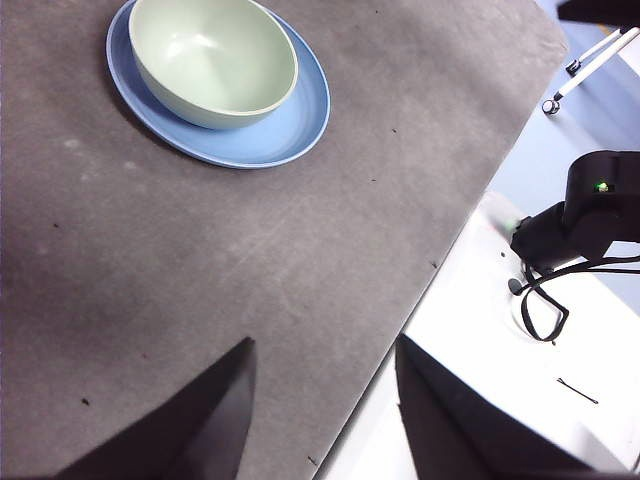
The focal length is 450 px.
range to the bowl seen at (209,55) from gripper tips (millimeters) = 393
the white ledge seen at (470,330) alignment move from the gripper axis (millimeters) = 139 to the right, 169 down
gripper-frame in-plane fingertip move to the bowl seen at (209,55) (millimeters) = 114 to the left, 84 up
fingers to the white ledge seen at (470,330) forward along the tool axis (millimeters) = 283
